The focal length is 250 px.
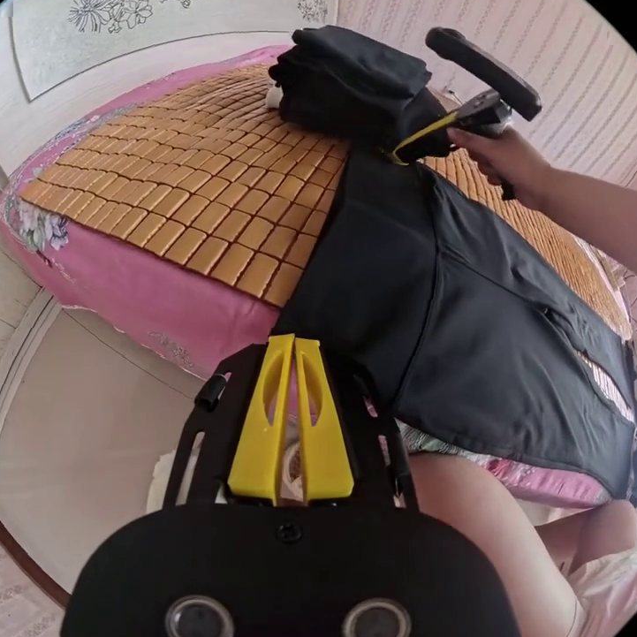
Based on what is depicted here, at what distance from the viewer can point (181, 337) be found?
0.720 feet

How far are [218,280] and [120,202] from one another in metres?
0.160

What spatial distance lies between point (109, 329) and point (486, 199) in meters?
1.046

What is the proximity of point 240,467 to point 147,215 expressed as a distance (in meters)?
0.244

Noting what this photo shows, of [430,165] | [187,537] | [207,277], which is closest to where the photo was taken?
[187,537]

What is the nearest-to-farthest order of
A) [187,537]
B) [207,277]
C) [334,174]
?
[187,537] < [207,277] < [334,174]

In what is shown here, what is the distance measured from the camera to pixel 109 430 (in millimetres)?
508

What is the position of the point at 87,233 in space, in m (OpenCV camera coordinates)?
(-0.233, -0.093, 0.177)

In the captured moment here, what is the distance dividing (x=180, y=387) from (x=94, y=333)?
36.3 cm

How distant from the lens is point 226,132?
0.943 feet

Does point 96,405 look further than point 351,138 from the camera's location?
Yes

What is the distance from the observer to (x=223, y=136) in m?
0.281

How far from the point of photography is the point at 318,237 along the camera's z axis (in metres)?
0.225

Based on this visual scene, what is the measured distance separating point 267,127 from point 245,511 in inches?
16.84

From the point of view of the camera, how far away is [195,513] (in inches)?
1.66

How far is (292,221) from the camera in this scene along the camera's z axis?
230 millimetres

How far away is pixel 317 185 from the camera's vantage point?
263 mm

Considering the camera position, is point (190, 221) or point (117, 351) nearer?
point (190, 221)

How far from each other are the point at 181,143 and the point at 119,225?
0.170m

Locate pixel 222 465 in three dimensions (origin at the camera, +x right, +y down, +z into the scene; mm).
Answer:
(-27, 41, 59)

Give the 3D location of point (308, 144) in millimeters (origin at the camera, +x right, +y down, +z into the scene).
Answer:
(-9, -248, 307)

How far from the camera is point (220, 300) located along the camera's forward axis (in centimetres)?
18.5
